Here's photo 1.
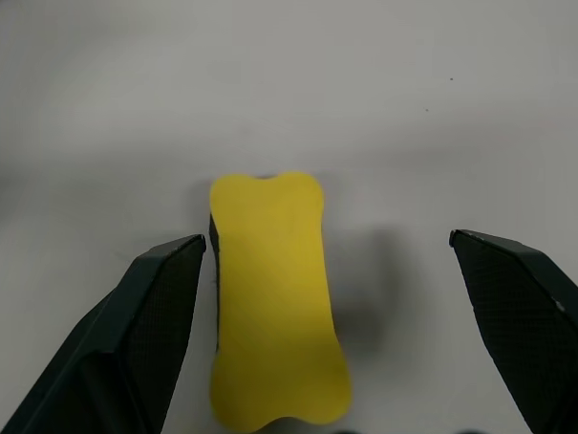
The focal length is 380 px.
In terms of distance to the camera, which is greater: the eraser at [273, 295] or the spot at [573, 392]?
eraser at [273, 295]
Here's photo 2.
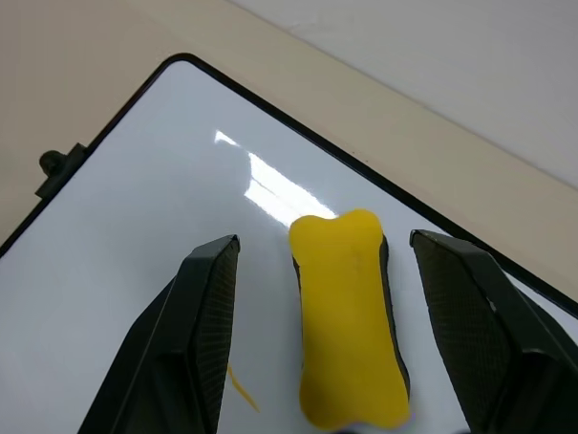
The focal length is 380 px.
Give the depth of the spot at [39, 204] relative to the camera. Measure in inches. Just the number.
7.4
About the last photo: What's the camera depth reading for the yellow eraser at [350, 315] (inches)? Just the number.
5.2
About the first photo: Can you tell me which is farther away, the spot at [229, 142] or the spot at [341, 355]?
spot at [229, 142]
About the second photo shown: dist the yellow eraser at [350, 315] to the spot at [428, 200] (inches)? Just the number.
2.6
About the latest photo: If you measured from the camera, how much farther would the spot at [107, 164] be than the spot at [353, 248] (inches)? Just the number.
1.9
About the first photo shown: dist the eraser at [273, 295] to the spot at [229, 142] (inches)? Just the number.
2.4
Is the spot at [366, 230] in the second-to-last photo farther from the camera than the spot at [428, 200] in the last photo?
No
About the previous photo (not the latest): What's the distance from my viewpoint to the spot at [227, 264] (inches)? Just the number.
4.3
